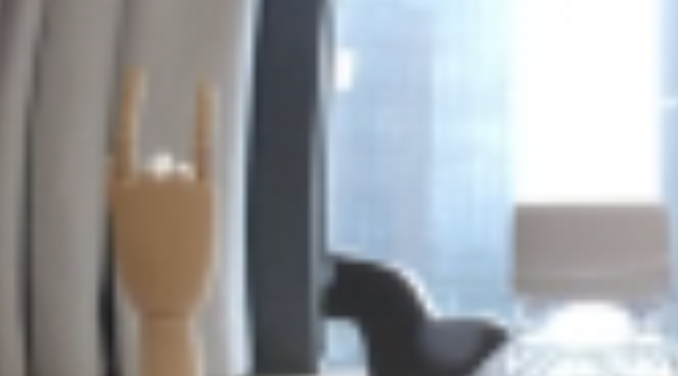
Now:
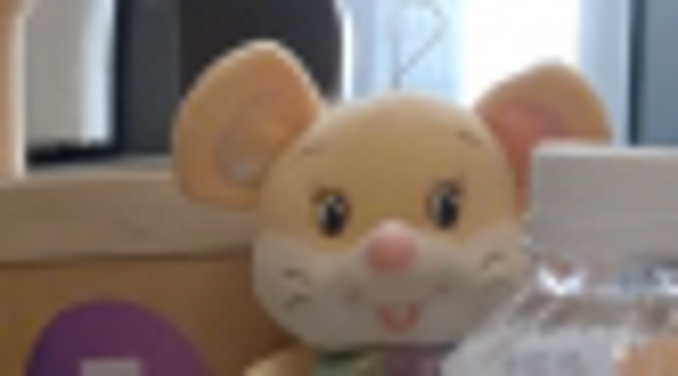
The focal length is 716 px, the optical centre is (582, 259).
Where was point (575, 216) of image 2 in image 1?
moved
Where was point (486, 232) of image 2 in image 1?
out of view
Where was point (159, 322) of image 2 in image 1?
out of view
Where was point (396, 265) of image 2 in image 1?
out of view
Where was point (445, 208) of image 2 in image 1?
out of view
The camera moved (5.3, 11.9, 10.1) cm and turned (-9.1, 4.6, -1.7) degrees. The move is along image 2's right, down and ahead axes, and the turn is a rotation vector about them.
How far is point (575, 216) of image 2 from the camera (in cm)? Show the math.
In image 1: it moved, so can't triangulate
Estimated depth ≈ 11.9 cm
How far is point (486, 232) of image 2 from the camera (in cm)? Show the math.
In image 1: out of view, so can't triangulate
Estimated depth ≈ 28.2 cm
